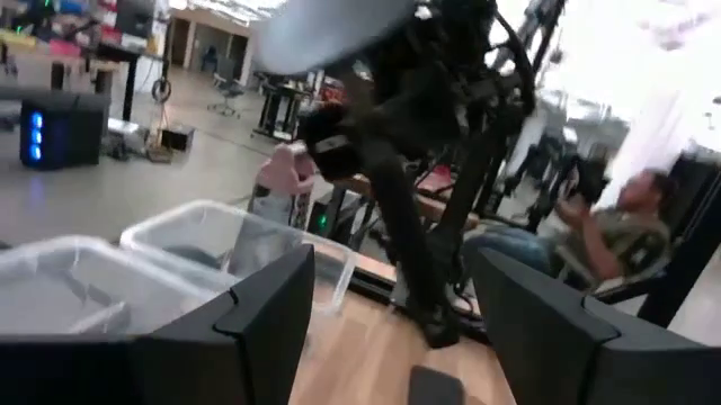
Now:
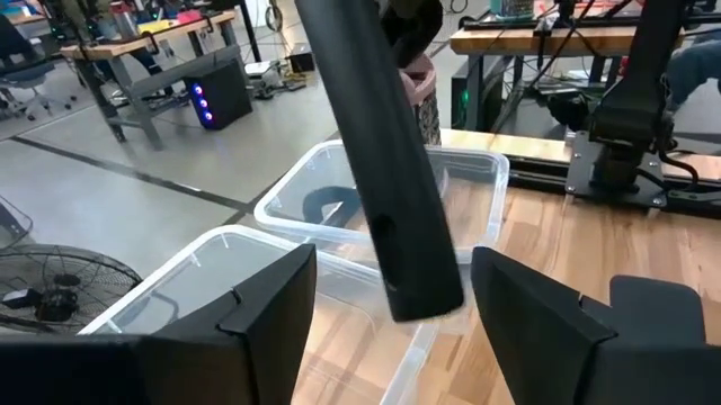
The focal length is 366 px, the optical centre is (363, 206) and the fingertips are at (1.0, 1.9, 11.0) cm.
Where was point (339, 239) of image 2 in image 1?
[210, 276]
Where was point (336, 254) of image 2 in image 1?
[208, 288]
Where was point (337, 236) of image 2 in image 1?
[208, 274]
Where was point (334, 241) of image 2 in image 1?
[205, 277]
